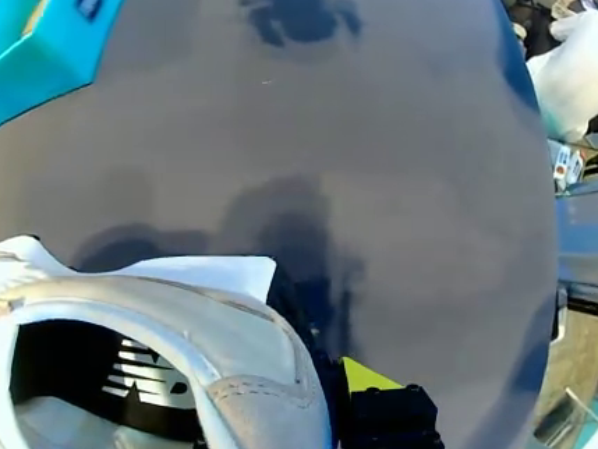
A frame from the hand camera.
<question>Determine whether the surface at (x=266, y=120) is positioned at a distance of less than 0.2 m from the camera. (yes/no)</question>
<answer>no</answer>
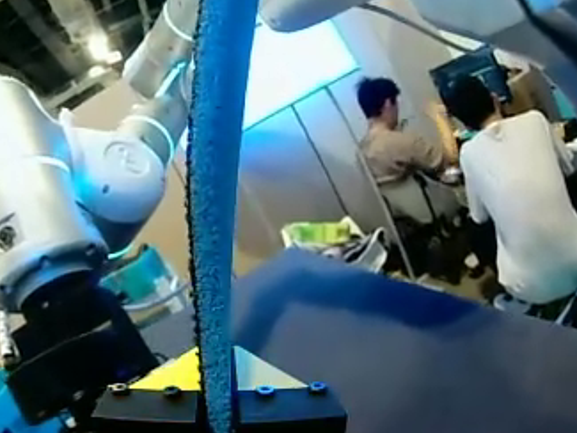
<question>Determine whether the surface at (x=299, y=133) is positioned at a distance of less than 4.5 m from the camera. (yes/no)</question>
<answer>yes</answer>
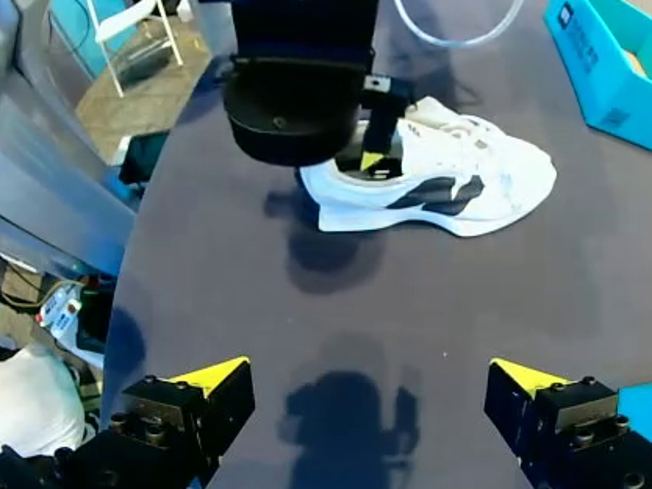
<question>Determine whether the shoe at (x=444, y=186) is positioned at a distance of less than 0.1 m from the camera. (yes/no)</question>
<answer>no</answer>
